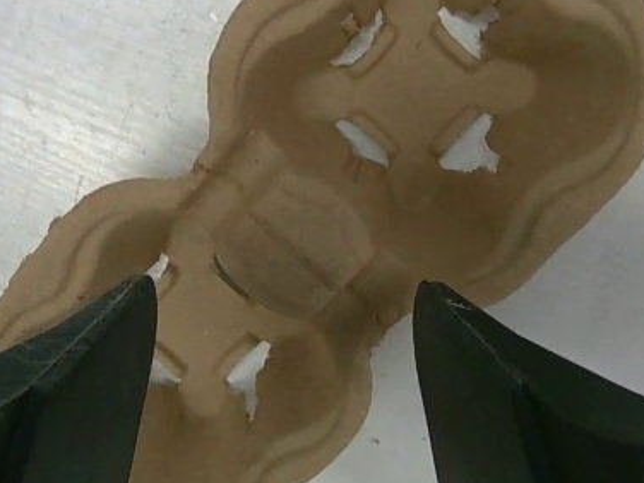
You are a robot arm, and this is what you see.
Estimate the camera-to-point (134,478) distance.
It's roughly 21.4 cm from the lens.
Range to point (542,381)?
Point (542,381) sits about 9.1 cm away.
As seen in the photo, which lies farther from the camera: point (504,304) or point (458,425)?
Point (504,304) is deeper.
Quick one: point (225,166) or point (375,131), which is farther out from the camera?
Point (375,131) is farther.
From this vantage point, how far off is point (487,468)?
Its depth is about 9.8 cm.
